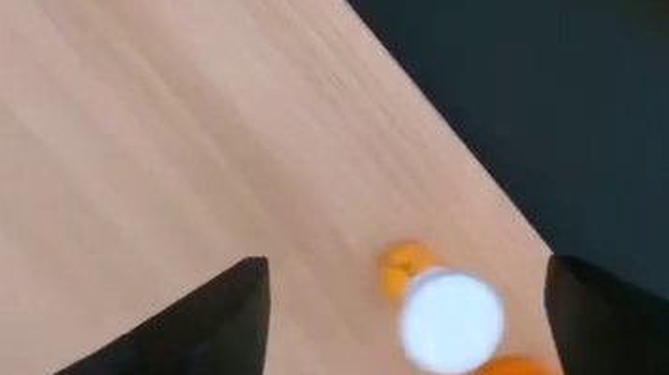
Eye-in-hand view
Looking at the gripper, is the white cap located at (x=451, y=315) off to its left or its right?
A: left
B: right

B: right

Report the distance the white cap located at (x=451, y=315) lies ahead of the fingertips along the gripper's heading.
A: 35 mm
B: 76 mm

A: 35 mm

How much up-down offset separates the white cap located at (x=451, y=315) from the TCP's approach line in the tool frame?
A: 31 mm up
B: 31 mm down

B: 31 mm down

